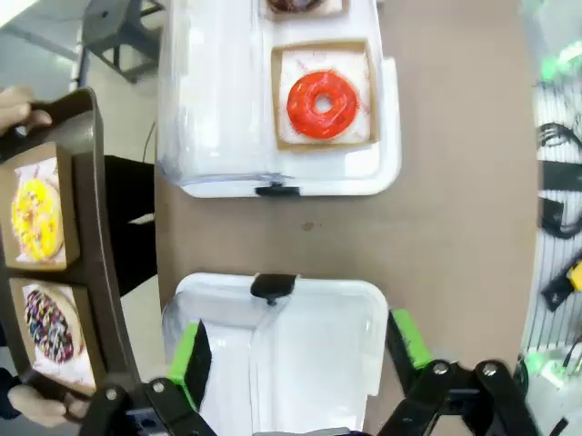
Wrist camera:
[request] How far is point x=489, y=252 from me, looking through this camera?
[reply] 41.8 cm
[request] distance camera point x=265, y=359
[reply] 47.5 cm
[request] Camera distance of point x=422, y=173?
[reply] 42.2 cm
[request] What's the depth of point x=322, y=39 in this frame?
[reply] 41.0 cm
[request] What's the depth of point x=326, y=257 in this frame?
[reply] 45.3 cm
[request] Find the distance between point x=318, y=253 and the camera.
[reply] 45.4 cm
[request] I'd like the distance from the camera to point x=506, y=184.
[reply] 40.5 cm
